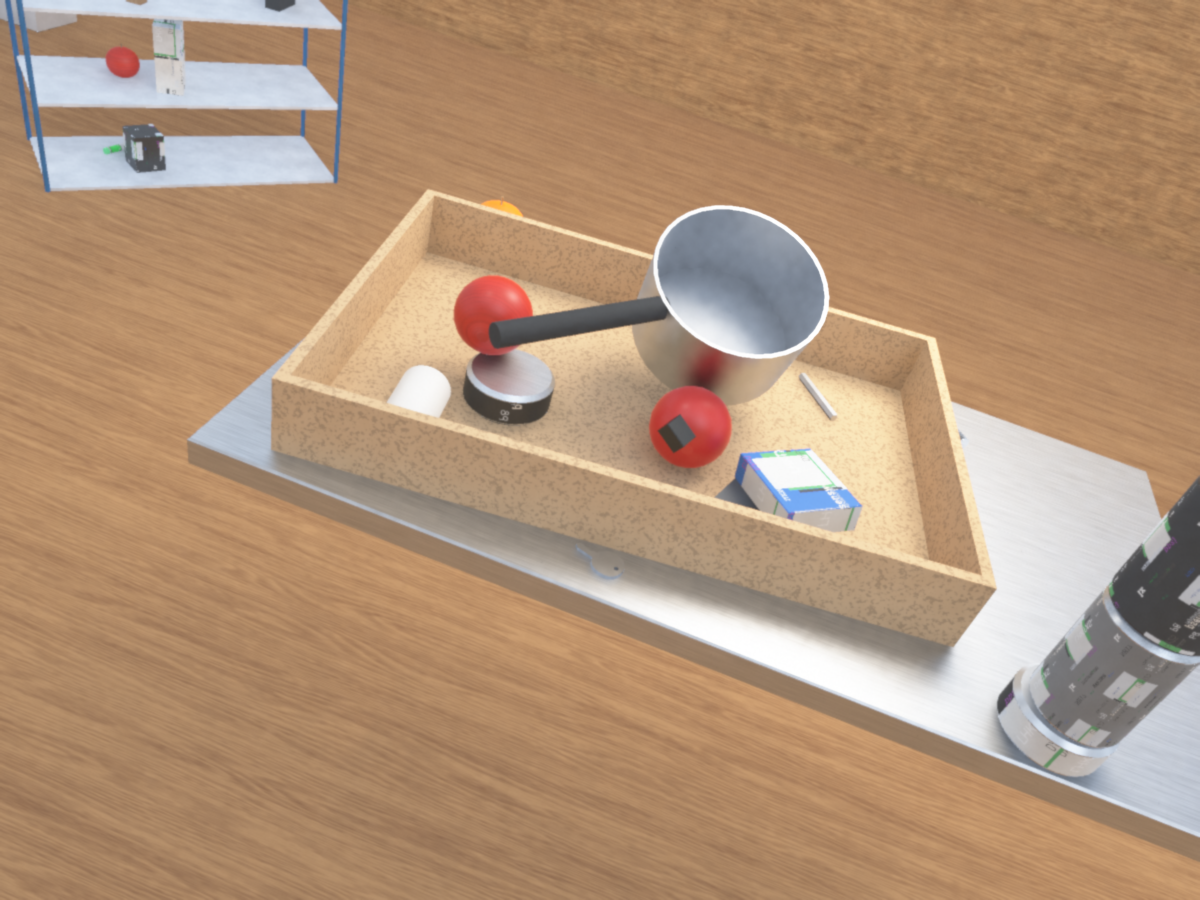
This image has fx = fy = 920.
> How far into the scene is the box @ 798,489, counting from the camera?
approx. 794 mm
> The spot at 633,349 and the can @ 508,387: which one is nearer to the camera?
the can @ 508,387
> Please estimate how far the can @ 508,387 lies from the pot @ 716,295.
approx. 251 mm
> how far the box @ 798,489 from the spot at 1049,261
approx. 3130 mm
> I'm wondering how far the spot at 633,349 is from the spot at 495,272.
approx. 195 mm
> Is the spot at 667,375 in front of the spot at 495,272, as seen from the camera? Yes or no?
yes
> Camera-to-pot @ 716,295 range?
approx. 958 mm
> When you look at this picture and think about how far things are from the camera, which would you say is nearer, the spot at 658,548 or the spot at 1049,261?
the spot at 658,548
